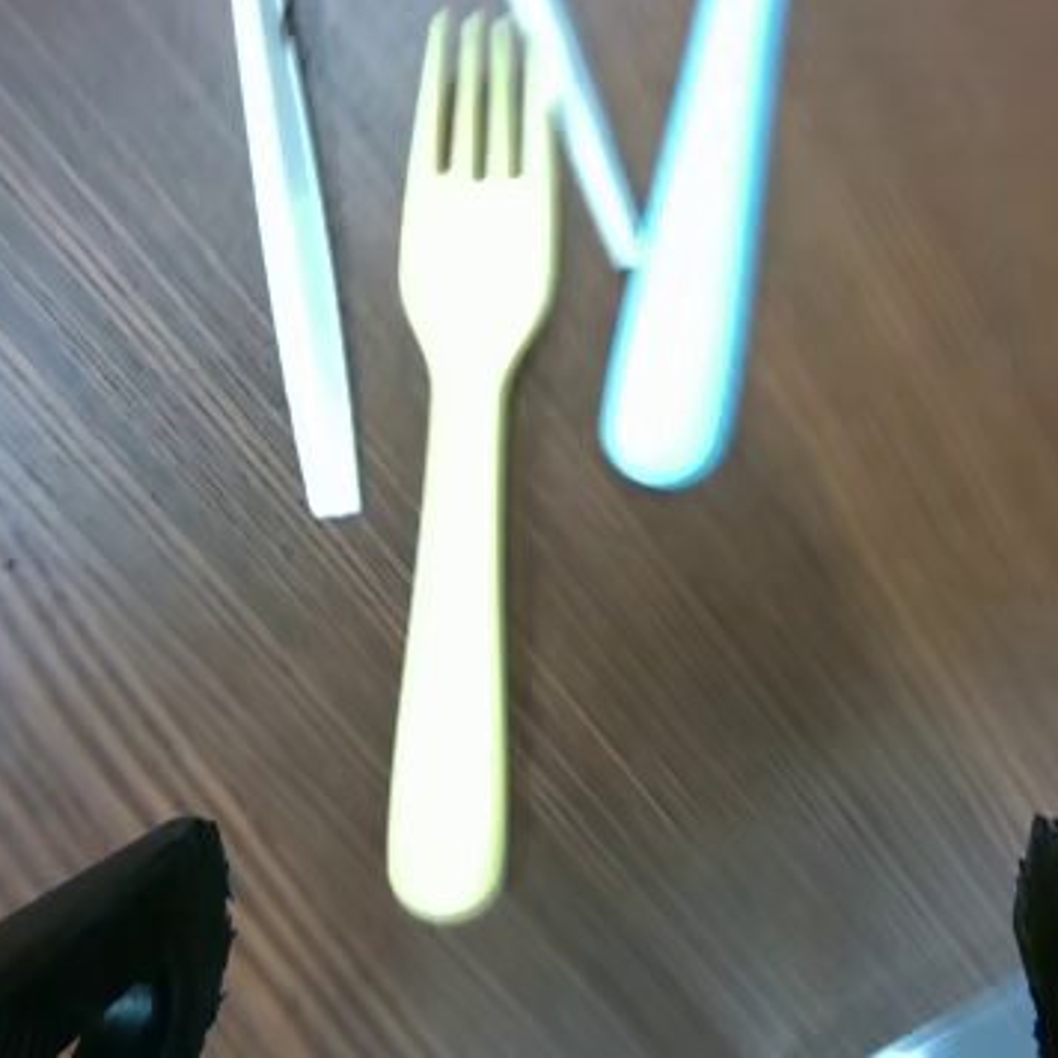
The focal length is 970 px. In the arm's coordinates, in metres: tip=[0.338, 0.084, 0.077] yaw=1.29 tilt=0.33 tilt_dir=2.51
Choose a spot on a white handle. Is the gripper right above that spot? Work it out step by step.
White handle: at (453, 735)
Spot straight below the gripper: (570, 632)
Offset right in the image ≈ -0.022 m
Offset up in the image ≈ -0.018 m
Image right, in the arm's axes = (cos(yaw), sin(yaw)) = (cos(1.29), sin(1.29)) = (0.277, 0.961)
Image up, in the arm's axes = (-sin(yaw), cos(yaw)) = (-0.961, 0.277)
Move = offset right × image right + offset up × image up = -0.022 × (0.277, 0.961) + (-0.018) × (-0.961, 0.277) = (0.011, -0.026) m
Goal = tip + move = (0.338, 0.084) + (0.011, -0.026) = (0.349, 0.058) m
Distance to move = √(0.011² + (-0.026)²) = 0.028 m
Lined up (within 0.02 m)? 0.028 ≥ 0.02, so no
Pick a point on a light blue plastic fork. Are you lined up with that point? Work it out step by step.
Light blue plastic fork: at (670, 399)
Spot straight below the gripper: (570, 632)
Offset right in the image ≈ 0.018 m
Offset up in the image ≈ 0.044 m
Image right, in the arm's axes = (cos(yaw), sin(yaw)) = (cos(1.29), sin(1.29)) = (0.277, 0.961)
Image up, in the arm's axes = (-sin(yaw), cos(yaw)) = (-0.961, 0.277)
Move = offset right × image right + offset up × image up = 0.018 × (0.277, 0.961) + 0.044 × (-0.961, 0.277) = (-0.037, 0.029) m
Goal = tip + move = (0.338, 0.084) + (-0.037, 0.029) = (0.301, 0.113) m
Distance to move = √((-0.037)² + 0.029²) = 0.047 m
Lined up (within 0.02 m)? 0.047 ≥ 0.02, so no
